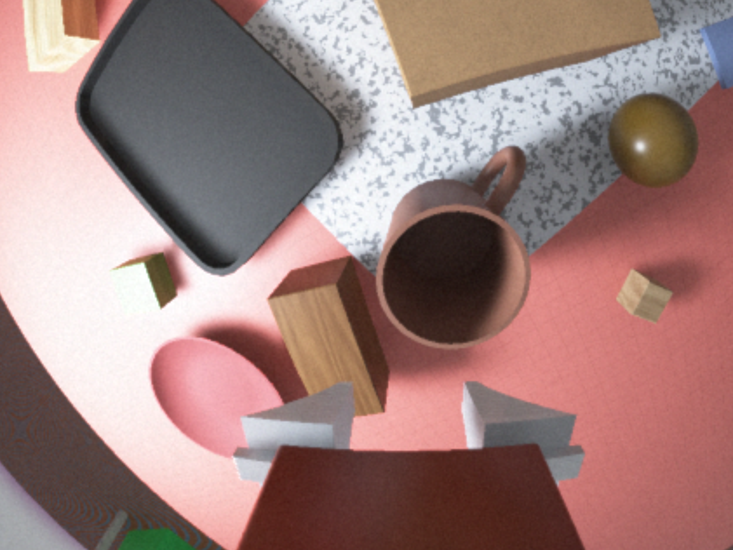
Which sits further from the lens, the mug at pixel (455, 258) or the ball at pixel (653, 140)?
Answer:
the mug
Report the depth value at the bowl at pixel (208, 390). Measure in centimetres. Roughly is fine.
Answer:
36 centimetres
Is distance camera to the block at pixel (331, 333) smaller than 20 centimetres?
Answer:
no
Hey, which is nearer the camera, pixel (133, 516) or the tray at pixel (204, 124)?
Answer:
the tray at pixel (204, 124)
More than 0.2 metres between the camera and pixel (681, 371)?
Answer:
yes
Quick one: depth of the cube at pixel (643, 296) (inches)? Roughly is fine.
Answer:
9 inches
